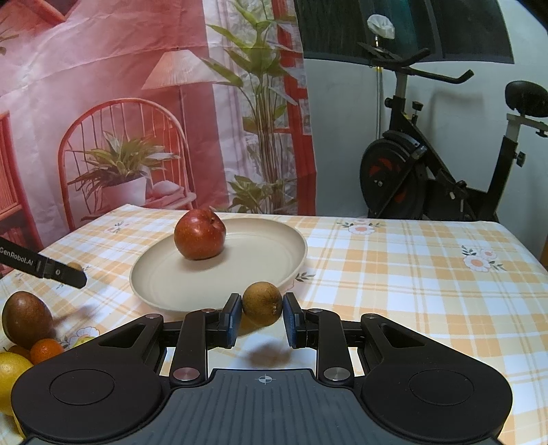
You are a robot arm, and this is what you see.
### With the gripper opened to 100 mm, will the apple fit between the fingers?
yep

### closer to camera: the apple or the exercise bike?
apple

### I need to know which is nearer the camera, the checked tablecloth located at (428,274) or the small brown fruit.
small brown fruit

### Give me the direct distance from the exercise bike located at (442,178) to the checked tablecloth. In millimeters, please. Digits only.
705

